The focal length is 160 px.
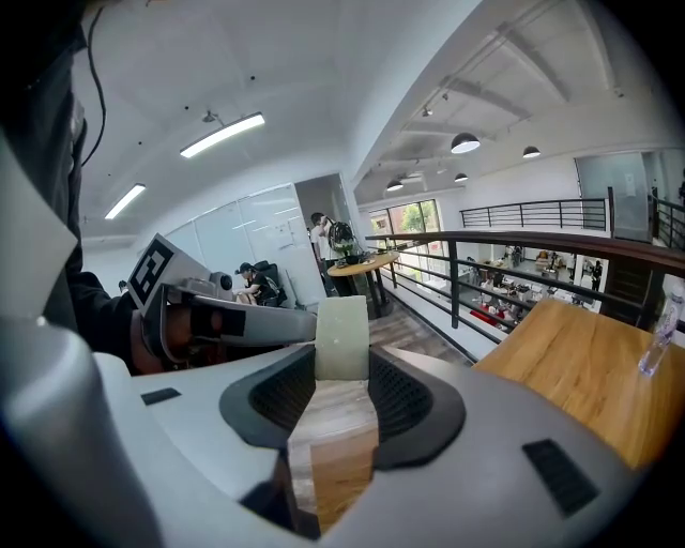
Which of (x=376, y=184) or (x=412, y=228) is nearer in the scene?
(x=376, y=184)

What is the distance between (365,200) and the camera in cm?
530.8

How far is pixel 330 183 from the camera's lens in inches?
120.75

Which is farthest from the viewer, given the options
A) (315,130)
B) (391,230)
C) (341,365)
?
(391,230)

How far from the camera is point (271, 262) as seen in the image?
2884 millimetres

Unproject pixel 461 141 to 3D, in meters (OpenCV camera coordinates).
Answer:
(1.797, -1.945, 1.729)

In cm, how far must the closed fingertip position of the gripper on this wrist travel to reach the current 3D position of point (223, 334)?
8.8

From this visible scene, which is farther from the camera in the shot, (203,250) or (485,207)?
(485,207)

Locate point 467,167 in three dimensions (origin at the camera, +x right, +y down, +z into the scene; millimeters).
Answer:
(4632, -3839, 4558)

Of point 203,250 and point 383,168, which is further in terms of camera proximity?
point 383,168

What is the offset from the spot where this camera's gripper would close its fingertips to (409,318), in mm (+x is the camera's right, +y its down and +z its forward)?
(808, 526, 1725)

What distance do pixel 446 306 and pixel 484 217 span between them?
6574mm

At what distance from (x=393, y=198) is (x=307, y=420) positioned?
6431mm

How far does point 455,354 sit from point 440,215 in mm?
6707

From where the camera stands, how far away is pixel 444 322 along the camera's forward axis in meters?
1.420

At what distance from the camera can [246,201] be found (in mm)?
2624

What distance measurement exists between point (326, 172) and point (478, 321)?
314.2cm

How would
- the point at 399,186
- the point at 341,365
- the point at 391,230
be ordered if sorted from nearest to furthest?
the point at 341,365 < the point at 399,186 < the point at 391,230

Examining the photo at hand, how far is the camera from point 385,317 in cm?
203.5

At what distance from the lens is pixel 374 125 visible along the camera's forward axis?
146.3cm

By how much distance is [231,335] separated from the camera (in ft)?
0.352

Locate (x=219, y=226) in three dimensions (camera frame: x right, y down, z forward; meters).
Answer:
(-2.354, -0.845, 2.622)

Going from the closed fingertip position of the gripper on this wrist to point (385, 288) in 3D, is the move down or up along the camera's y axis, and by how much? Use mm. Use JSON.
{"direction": "down", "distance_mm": 255}

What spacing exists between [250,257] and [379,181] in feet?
14.621

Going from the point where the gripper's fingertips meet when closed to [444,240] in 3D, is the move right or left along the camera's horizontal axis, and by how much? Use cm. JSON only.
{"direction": "right", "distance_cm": 84.8}

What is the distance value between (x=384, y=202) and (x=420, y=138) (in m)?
2.497

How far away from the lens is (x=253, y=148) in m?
2.329
